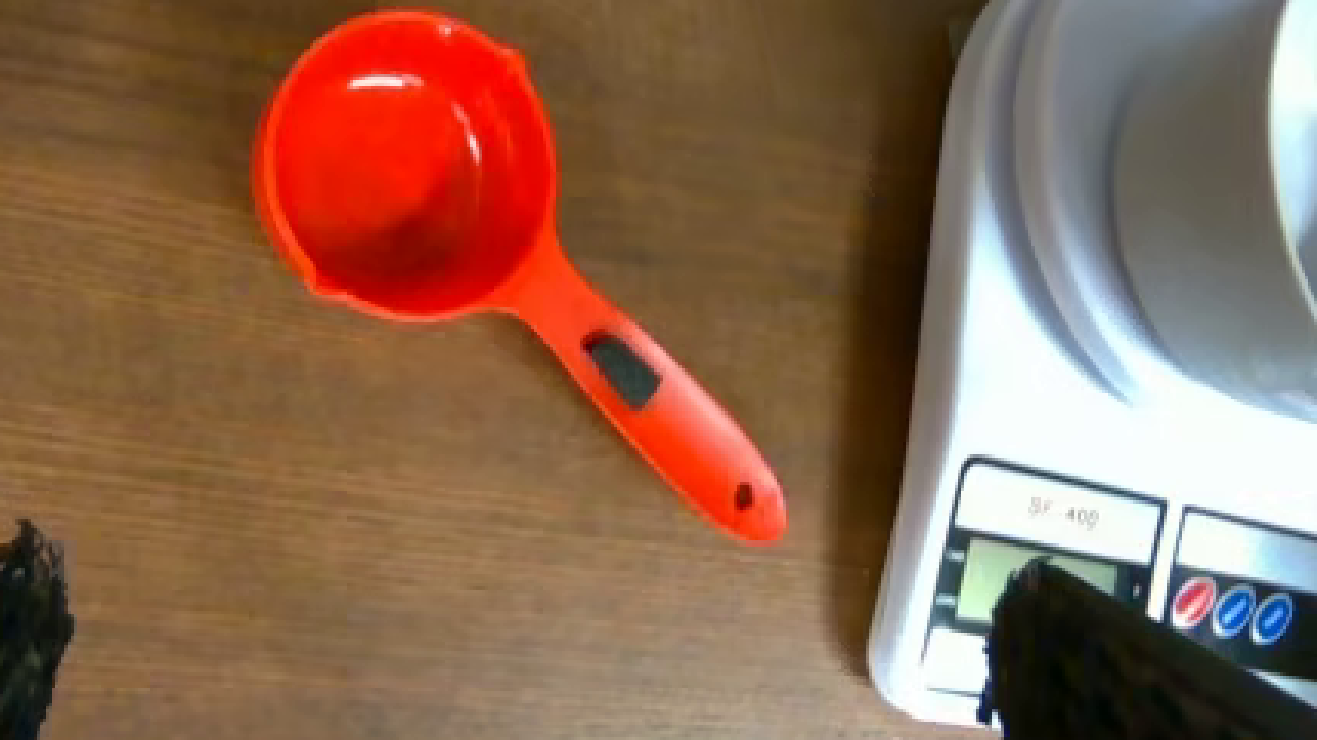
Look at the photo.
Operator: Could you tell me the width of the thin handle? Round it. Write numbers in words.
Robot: two centimetres
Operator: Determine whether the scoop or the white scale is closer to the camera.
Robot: the scoop
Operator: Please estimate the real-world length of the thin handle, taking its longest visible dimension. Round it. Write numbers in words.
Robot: eight centimetres
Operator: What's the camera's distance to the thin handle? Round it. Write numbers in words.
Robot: twenty-two centimetres
